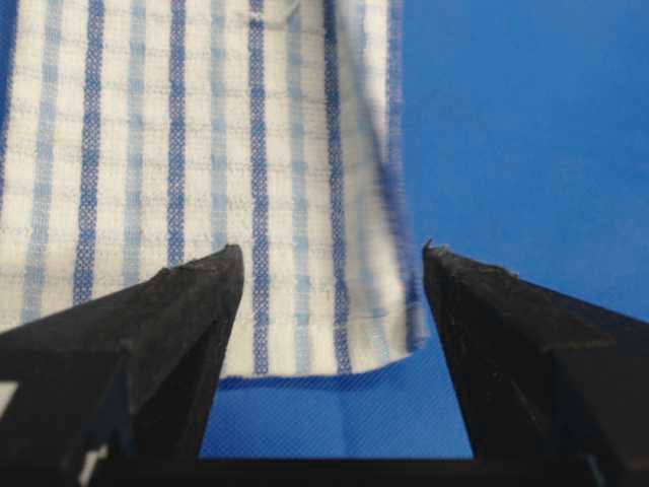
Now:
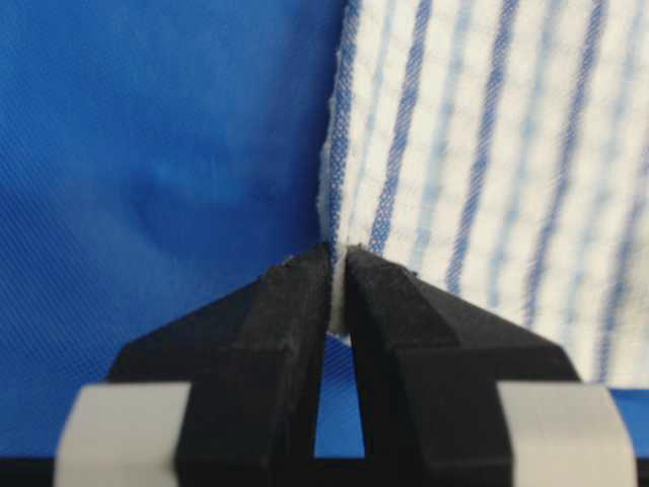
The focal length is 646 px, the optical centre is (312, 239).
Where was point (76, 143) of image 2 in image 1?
out of view
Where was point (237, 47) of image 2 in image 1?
out of view
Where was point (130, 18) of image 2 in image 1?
out of view
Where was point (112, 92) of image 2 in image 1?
out of view
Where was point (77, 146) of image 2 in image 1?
out of view
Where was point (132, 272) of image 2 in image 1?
out of view
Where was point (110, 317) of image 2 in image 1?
out of view
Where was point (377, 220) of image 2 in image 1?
[79, 269]
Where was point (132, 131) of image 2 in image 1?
out of view
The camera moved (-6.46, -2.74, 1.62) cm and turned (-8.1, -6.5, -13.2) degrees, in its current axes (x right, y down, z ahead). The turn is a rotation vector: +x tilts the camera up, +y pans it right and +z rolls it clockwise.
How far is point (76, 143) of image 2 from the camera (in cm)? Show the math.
Match in image 1: out of view, so can't triangulate
Depth by eye: about 17.8 cm
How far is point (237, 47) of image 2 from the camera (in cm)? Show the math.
Match in image 1: out of view, so can't triangulate
Depth by eye: about 18.4 cm
